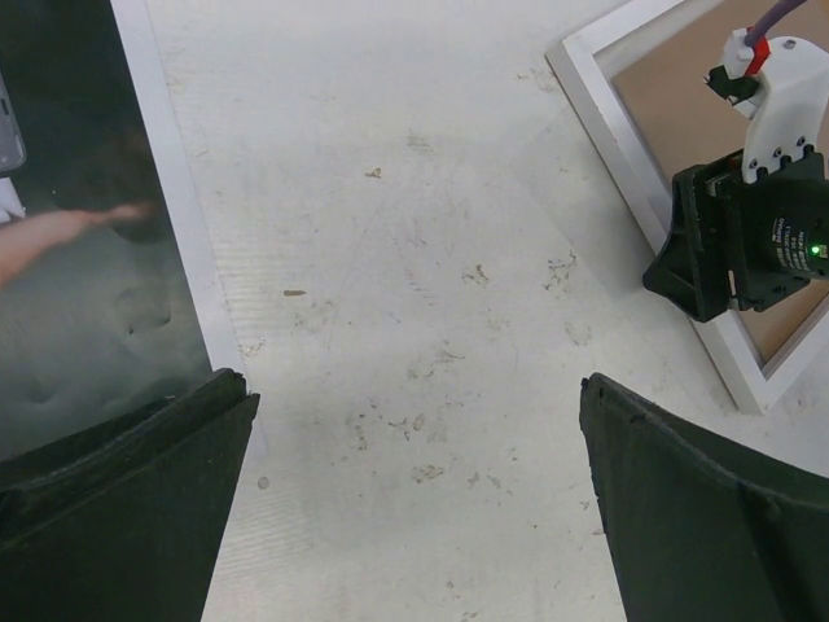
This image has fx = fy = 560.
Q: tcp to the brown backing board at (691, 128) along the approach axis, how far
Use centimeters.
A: 34.4
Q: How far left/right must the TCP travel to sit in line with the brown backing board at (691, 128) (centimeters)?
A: 22.2 to the right
